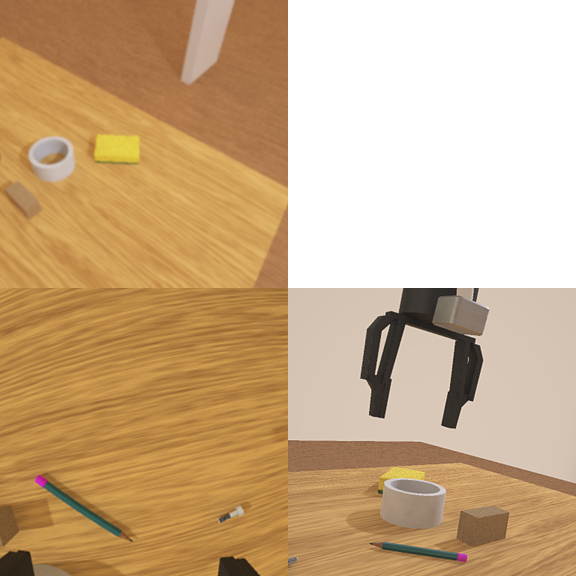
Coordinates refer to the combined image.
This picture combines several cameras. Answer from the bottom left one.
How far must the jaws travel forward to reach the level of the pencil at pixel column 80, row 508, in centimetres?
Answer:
14.8
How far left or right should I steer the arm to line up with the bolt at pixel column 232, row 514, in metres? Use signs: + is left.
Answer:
-0.094
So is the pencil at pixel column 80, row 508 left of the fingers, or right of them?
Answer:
left
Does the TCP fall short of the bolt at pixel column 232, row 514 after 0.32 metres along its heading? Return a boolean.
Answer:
false
